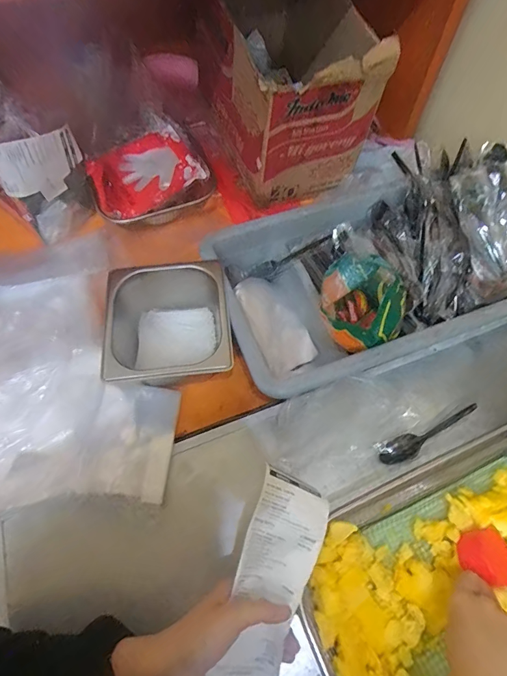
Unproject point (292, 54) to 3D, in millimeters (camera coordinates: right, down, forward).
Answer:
(89, -650, 891)

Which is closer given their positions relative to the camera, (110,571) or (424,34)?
(110,571)

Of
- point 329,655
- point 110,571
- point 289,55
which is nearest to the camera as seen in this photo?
point 329,655

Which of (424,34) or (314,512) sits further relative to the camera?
(424,34)

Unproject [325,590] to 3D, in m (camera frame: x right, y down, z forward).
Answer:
(0.071, 0.250, 0.385)

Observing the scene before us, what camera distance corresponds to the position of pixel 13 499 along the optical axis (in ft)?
1.474

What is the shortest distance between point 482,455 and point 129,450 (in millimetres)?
438

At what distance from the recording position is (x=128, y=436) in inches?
19.34

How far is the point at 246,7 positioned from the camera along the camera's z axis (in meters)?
0.751

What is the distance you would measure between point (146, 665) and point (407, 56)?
919 millimetres

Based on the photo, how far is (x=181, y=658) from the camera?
1.013ft

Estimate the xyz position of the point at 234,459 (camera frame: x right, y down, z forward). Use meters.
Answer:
(-0.023, 0.154, 0.493)

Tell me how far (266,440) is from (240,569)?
0.168m

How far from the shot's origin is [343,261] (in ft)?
1.646

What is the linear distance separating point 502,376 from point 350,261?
0.282 metres

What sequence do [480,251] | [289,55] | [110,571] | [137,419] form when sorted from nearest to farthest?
[110,571] → [137,419] → [480,251] → [289,55]

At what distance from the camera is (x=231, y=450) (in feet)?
1.635

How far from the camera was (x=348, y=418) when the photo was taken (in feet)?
1.605

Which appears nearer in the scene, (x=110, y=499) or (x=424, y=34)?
(x=110, y=499)

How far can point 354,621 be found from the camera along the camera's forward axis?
0.395 metres

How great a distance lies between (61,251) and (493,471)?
2.298 feet

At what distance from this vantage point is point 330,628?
36.9 cm

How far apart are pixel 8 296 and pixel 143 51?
606mm
